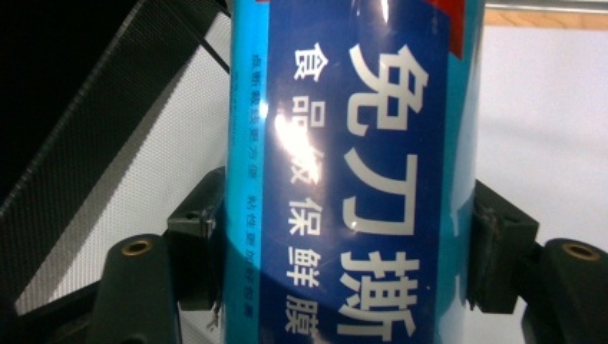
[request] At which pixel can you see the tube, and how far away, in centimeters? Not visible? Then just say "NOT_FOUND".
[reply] [352, 144], 5.9 centimeters
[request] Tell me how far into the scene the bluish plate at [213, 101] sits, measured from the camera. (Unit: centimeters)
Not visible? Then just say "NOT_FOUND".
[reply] NOT_FOUND
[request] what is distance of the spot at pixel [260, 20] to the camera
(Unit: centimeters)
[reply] Close to 6.3 centimeters.
